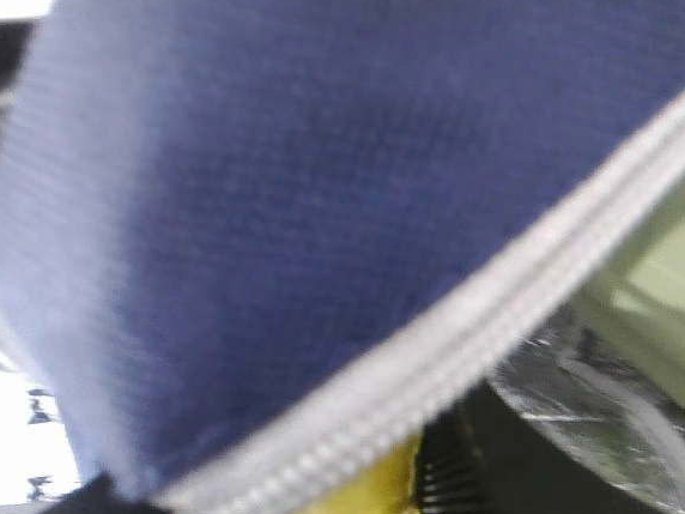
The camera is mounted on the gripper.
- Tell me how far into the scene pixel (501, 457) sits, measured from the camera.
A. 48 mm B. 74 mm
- B
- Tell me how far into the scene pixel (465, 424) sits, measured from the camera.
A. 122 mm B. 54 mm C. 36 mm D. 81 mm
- D
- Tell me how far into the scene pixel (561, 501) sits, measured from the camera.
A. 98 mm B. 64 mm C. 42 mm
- B
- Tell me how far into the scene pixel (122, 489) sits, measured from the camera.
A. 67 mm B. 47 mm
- A
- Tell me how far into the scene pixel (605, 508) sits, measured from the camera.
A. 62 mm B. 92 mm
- A
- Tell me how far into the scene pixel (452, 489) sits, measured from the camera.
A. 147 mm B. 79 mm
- B
